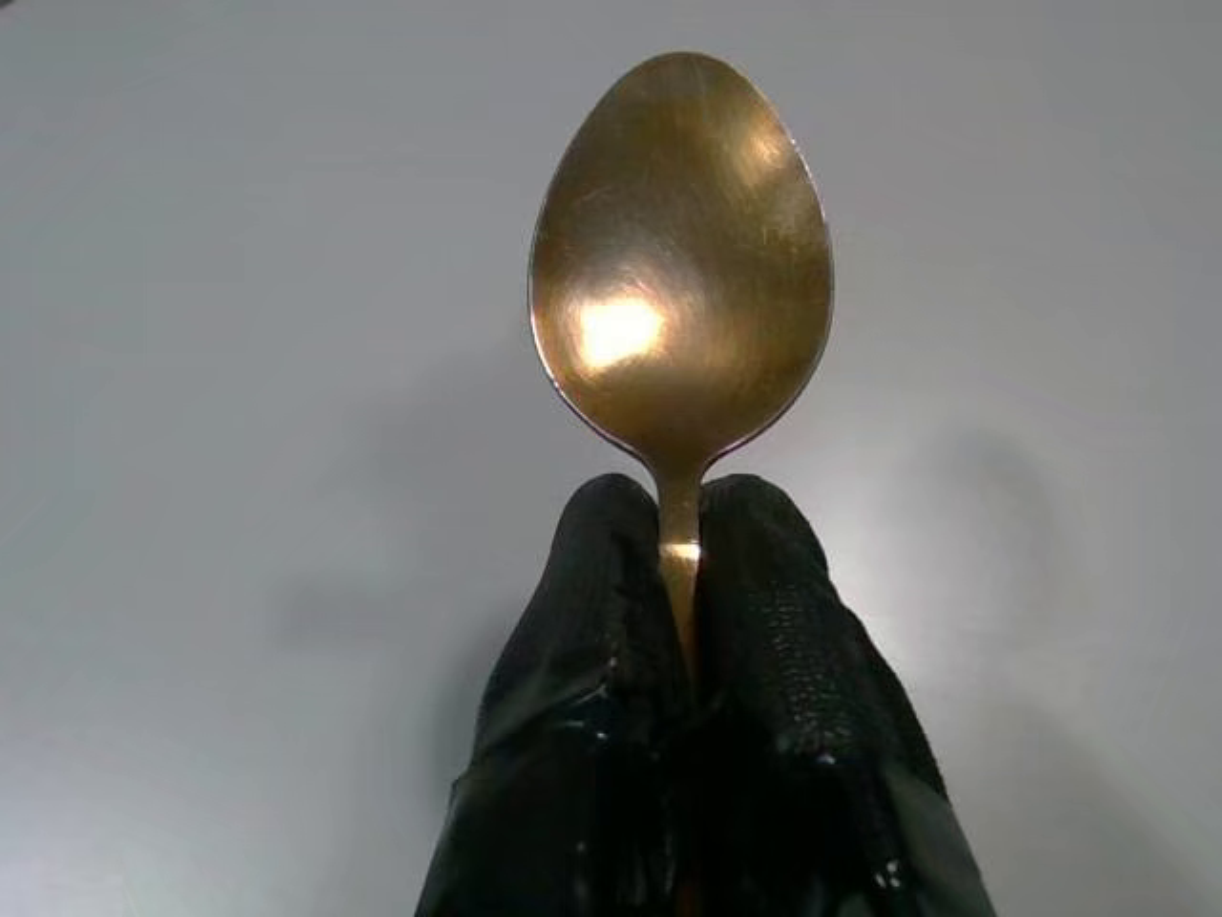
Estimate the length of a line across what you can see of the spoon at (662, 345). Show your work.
True size ≈ 3.9 cm
Edges: (530, 291), (793, 400)
Size in pixels = √((793 − 530)² + (400 − 291)²) = 285 px
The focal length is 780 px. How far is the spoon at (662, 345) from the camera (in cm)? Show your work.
Depth = focal length × true size / size in pixels = 780 × 3.9 / 285 = 10.7 cm
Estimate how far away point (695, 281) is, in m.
0.106
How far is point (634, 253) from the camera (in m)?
0.106
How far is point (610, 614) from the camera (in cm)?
6.8
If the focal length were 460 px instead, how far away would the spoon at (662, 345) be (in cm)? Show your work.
Depth = focal length × true size / size in pixels = 460 × 3.9 / 285 = 6.3 cm
